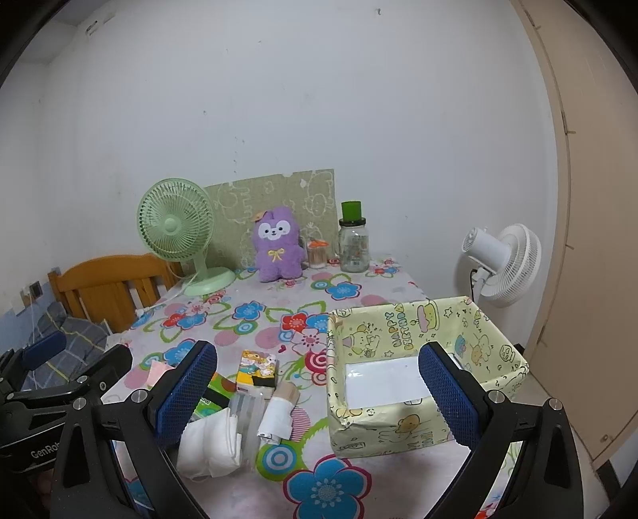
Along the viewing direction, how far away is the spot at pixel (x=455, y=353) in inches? 11.8
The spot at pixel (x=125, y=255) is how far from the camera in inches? 28.9
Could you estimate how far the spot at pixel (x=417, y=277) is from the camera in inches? 32.8
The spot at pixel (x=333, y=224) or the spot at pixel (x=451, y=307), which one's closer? spot at pixel (x=451, y=307)
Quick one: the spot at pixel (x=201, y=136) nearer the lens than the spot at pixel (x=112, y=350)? no
